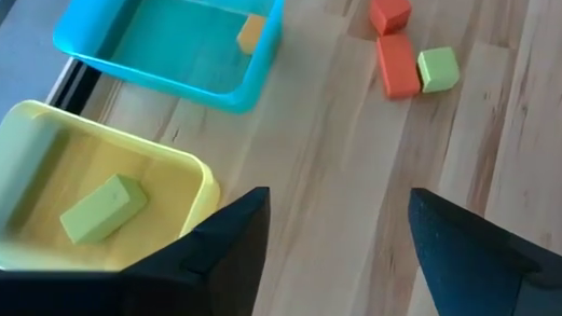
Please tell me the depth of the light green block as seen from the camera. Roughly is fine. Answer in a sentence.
The light green block has a depth from the camera of 30 centimeters.
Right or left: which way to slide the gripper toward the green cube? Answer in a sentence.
Aligning the TCP with the green cube requires a shift to the right.
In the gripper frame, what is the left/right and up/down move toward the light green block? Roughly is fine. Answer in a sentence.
Relative to where the gripper currently aims, the light green block lies 19 centimeters left and 10 centimeters down.
